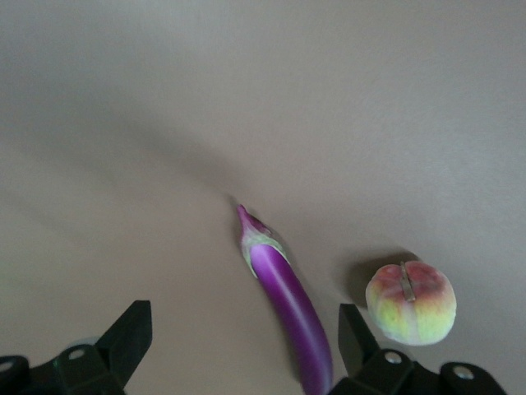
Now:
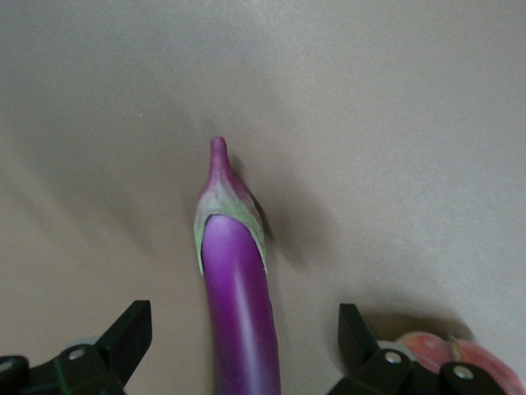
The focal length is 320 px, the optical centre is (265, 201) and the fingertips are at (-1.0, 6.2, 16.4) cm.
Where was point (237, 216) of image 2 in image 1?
[264, 242]
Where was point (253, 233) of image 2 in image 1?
[275, 247]
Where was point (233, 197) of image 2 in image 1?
[258, 233]
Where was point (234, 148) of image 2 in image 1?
[247, 203]
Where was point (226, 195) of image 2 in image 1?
[254, 234]
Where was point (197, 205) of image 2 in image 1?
[241, 243]
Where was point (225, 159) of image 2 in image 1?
[246, 214]
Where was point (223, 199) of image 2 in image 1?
[254, 237]
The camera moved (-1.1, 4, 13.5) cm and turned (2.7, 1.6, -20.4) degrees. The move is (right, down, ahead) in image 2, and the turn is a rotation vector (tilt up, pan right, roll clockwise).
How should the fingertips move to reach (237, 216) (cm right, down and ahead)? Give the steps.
Same point in image 1: (264, 242)
Lens distortion: small
Without the rotation = (264, 242) rotated by (-2.7, -1.6, 20.4) degrees = (238, 253)
Parallax in y = 253 - 216 = 37 px
Pixels from centre = 253 - 201 = 52 px
Depth = (focal length * move down - pixels from centre * move ahead) / parallax = (320 * 4 - 52 * 13.5) / 37 = (1280 - 702) / 37 = 578 / 37 = 15.6 cm
Right of the camera = (x - centre x) * depth / focal length = (237 - 265) * 15.6 / 320 = -1.4 cm
Down from the camera = (y - centre y) * depth / focal length = (216 - 201) * 15.6 / 320 = 0.7 cm
From the fingertips = (right, down, depth) - fingertips = (-1.4, 0.7, 15.6) - (-1.0, 6.2, 16.4) = (-0.4, -5.5, -0.8) cm
Between the fingers? no
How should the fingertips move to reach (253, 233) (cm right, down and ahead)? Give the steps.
Same point in image 1: (275, 247)
Lens distortion: small
Without the rotation = (275, 247) rotated by (-2.7, -1.6, 20.4) degrees = (247, 261)
Parallax in y = 261 - 233 = 28 px
Pixels from centre = 261 - 201 = 60 px
Depth = (focal length * move down - pixels from centre * move ahead) / parallax = (320 * 4 - 60 * 13.5) / 28 = (1280 - 810) / 28 = 470 / 28 = 16.8 cm
Right of the camera = (x - centre x) * depth / focal length = (253 - 265) * 16.8 / 320 = -0.6 cm
Down from the camera = (y - centre y) * depth / focal length = (233 - 201) * 16.8 / 320 = 1.7 cm
From the fingertips = (right, down, depth) - fingertips = (-0.6, 1.7, 16.8) - (-1.0, 6.2, 16.4) = (0.4, -4.5, 0.4) cm
Between the fingers? no
